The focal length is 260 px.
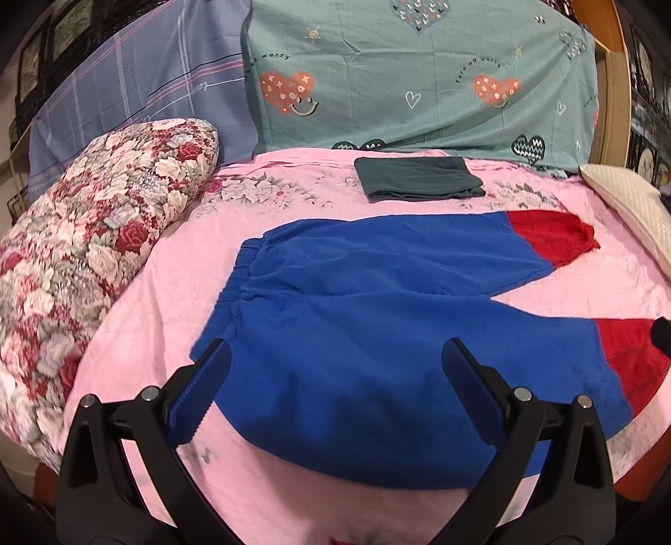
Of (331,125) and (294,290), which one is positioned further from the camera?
(331,125)

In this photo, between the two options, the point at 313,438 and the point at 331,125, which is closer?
the point at 313,438

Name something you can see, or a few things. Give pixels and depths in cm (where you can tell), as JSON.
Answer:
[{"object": "pants", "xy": [377, 335], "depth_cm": 21.6}, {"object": "floral quilt roll", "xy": [96, 234]}]

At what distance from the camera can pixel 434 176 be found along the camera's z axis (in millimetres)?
479

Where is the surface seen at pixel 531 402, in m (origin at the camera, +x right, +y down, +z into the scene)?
(0.060, 0.042, 0.054)

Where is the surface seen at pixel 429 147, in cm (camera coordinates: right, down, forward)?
(25.7, -32.6, 61.9)

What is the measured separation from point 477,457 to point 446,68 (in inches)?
30.74

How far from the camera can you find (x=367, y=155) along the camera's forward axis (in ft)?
1.972

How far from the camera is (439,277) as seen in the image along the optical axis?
0.274 metres

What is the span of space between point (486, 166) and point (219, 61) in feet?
2.520

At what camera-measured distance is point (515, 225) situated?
1.193 ft

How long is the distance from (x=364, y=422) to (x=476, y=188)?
0.479m

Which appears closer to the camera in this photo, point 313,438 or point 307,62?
point 313,438

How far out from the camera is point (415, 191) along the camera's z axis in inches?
17.46

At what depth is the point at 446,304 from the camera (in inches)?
9.08

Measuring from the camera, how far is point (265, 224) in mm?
413

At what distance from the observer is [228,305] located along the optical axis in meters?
0.255

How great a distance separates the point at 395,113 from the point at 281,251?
0.530 metres
